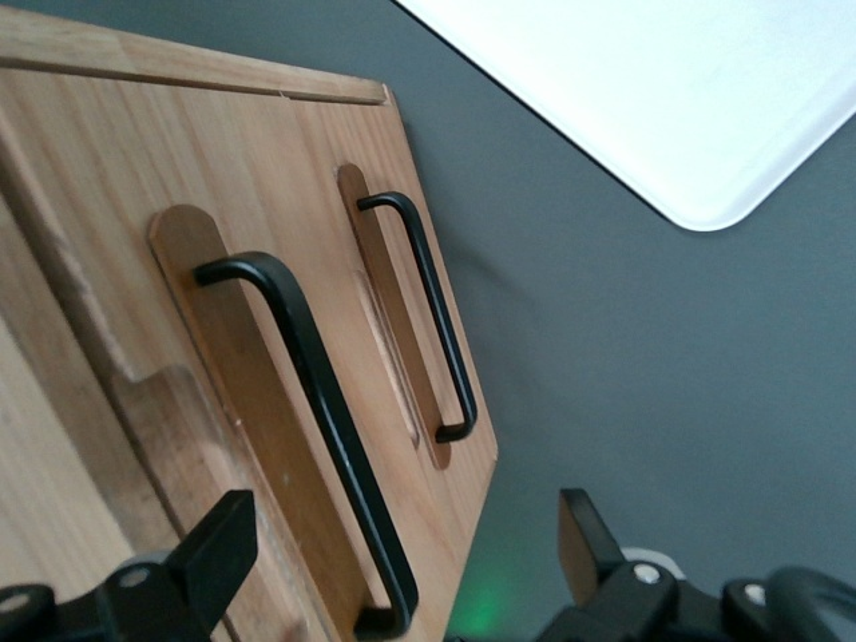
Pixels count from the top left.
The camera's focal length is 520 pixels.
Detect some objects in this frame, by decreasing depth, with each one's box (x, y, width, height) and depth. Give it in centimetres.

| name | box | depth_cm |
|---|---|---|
| white tray | [396, 0, 460, 231] | 34.5 |
| wooden cabinet | [0, 9, 496, 632] | 16.0 |

